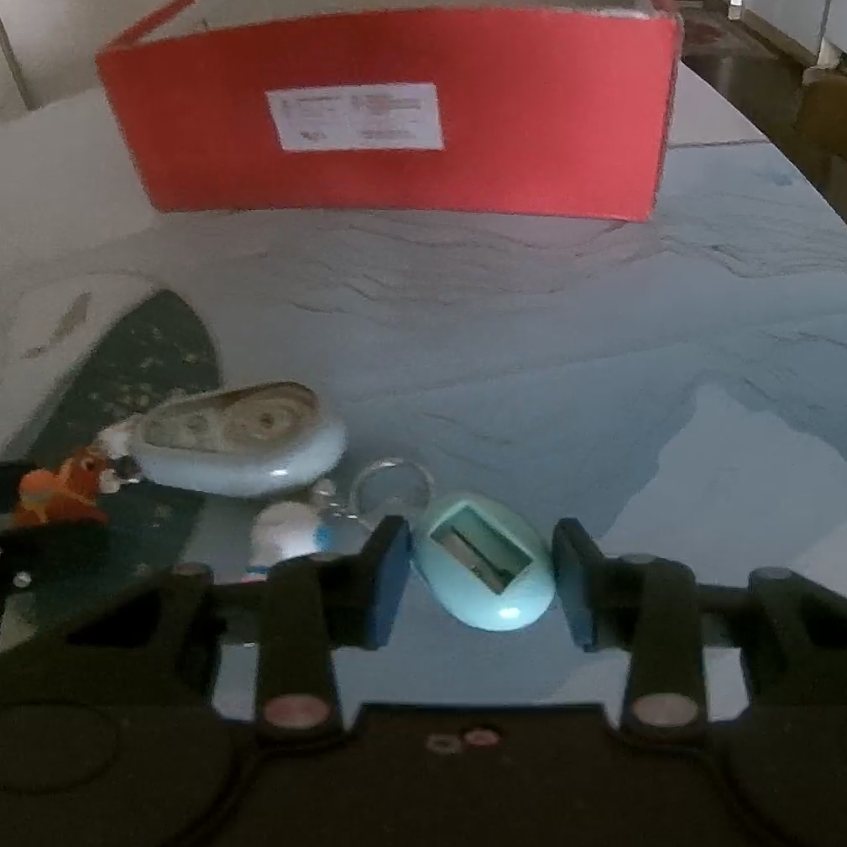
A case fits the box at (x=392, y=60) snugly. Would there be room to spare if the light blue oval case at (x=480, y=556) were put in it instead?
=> yes
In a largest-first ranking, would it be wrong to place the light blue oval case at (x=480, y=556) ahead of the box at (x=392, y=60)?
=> yes
